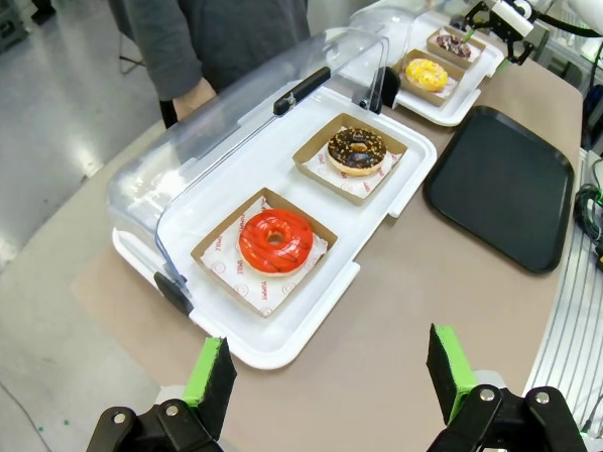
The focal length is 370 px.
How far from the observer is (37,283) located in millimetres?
1293

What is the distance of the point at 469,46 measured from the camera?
2.704 feet

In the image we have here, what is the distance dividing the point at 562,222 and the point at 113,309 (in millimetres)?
746

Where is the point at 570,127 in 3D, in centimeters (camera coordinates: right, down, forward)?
(66.7, -24.8, 71.2)

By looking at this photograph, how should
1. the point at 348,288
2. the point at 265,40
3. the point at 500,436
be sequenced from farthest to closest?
the point at 265,40 > the point at 348,288 > the point at 500,436

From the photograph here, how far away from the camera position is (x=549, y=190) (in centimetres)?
58.8

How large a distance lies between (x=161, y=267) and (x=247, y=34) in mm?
478

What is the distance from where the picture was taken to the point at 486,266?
1.625ft

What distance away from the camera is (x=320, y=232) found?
0.487 meters

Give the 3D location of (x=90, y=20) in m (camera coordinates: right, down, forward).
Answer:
(-1.958, -1.895, 2.598)

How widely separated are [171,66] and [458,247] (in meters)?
0.551

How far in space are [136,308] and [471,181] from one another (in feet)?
1.850

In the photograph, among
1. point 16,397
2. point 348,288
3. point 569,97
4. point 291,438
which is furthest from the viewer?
point 16,397

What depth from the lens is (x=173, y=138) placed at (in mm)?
366

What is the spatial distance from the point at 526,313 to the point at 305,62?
467 mm

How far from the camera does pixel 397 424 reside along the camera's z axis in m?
0.379

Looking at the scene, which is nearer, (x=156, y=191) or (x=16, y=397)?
(x=156, y=191)

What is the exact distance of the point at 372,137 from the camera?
22.77 inches

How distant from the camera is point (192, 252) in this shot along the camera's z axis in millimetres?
459

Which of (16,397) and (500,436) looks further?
(16,397)

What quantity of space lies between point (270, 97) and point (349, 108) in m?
0.280

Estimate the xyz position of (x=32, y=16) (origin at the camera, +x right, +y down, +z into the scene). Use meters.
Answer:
(-2.756, -2.140, 2.539)

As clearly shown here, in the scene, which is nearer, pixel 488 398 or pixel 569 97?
pixel 488 398
